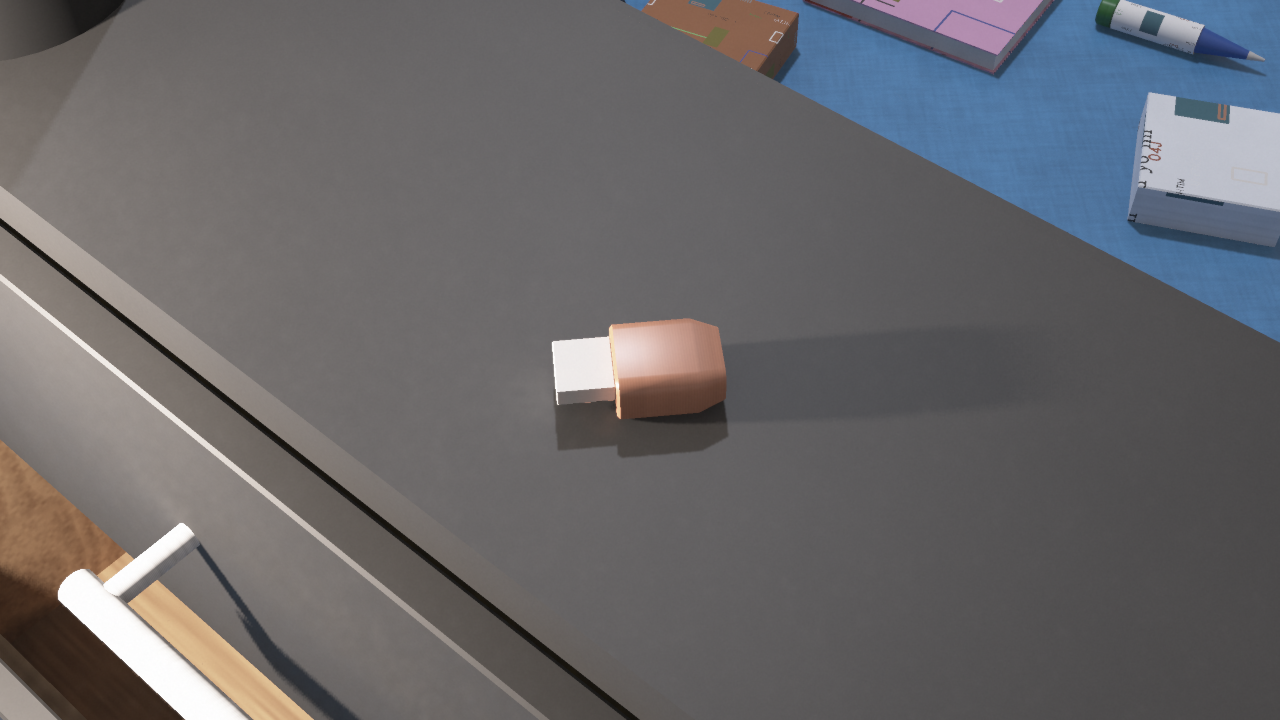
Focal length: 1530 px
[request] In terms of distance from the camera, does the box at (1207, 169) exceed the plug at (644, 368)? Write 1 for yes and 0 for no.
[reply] 1
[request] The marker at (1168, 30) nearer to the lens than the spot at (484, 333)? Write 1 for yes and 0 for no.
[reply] 0
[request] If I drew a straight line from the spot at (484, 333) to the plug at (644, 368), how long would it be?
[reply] approximately 0.044 metres
